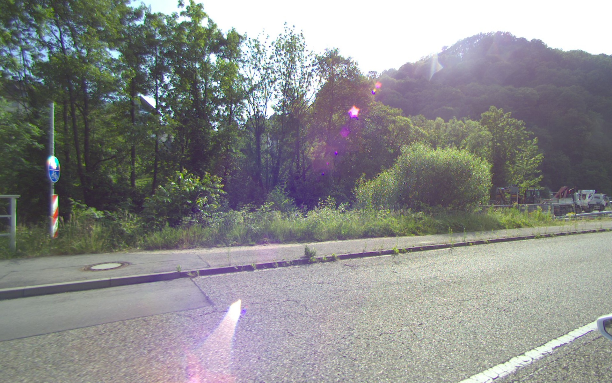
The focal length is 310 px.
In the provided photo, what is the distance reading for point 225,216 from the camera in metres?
9.43

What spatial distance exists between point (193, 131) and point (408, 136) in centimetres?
2273

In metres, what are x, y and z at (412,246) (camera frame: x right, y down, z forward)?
(2.74, 1.33, 8.24)

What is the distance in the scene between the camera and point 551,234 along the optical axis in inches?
470

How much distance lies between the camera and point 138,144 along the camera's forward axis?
12.2 metres

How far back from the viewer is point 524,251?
8.16 metres

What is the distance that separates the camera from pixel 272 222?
358 inches

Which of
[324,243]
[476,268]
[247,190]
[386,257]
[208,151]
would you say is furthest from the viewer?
[247,190]

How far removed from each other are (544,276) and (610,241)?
24.4 ft

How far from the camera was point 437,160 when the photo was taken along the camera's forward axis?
15.3m

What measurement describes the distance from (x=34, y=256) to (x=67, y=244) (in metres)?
0.64

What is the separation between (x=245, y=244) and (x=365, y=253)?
9.82 ft

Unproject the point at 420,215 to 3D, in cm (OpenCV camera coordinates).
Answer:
(424, 80, 1185)

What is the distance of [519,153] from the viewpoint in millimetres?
52072

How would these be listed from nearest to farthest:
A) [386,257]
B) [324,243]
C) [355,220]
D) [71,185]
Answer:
[386,257] < [324,243] < [355,220] < [71,185]

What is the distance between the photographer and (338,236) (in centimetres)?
930

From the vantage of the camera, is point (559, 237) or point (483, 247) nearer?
point (483, 247)

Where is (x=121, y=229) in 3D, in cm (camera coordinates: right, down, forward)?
(-465, 87, 784)

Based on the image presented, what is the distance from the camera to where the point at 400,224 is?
10828 millimetres

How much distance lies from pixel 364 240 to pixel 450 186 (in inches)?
346

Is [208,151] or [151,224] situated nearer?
[151,224]

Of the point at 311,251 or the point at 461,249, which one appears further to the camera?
the point at 461,249

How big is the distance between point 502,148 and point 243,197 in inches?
1564
